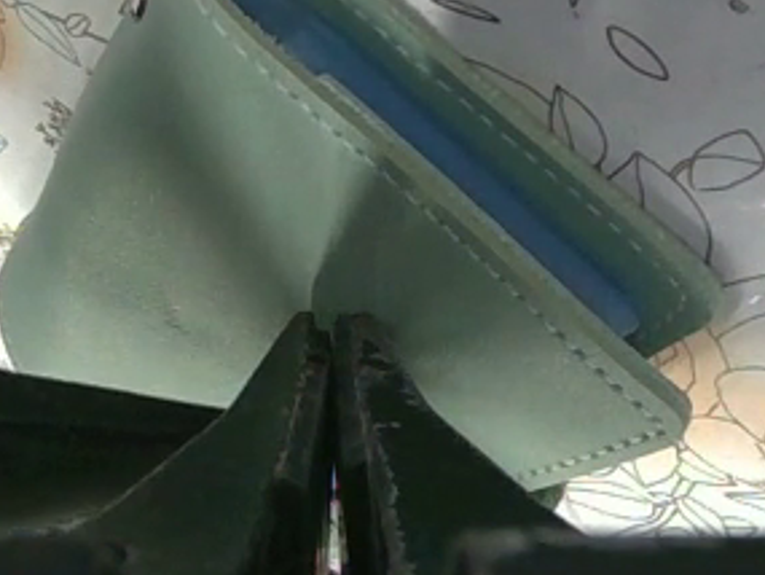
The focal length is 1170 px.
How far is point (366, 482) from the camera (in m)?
0.091
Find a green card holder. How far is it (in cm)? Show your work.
Location: (240, 202)
Endpoints: (73, 116), (700, 263)
Apparent size = √((700 - 73)² + (263 - 116)²) = 644 px
Physical size ≈ 8.4 cm
Distance from the camera = focal length · physical size / apparent size = 1170 · 8.4 / 644 = 15.3 cm
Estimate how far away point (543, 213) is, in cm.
13.4
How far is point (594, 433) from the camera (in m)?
0.134
